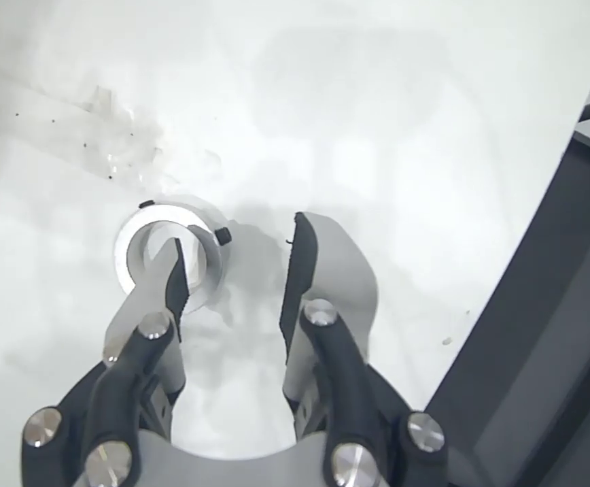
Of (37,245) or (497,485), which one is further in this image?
(497,485)

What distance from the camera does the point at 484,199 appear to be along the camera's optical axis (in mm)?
143

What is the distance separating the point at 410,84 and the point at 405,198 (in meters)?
0.045

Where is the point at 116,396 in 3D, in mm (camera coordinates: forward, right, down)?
(65, -39, 34)

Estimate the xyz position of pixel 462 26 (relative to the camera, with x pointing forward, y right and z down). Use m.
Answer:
(0.130, 0.065, -0.084)

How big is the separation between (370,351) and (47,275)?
164 mm

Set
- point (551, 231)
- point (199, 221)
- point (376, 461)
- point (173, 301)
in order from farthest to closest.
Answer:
1. point (551, 231)
2. point (199, 221)
3. point (173, 301)
4. point (376, 461)

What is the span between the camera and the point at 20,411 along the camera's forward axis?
162 mm

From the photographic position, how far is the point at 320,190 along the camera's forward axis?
0.465ft

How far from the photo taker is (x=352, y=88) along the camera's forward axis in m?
0.135

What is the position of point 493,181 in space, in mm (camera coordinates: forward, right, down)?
(142, 80, -25)

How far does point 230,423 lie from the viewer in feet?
0.532

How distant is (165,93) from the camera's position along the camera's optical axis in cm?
13.4

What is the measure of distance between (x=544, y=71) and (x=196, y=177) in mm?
147

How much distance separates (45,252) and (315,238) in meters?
0.137

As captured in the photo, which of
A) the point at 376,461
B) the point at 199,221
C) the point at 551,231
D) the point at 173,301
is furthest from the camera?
the point at 551,231

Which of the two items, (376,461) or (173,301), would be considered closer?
(376,461)

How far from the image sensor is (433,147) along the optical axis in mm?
139

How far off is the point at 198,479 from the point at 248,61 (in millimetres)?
141

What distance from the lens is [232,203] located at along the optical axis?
0.142 metres

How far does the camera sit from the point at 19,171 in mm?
139

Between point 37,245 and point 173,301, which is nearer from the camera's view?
point 173,301

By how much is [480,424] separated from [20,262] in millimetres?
895
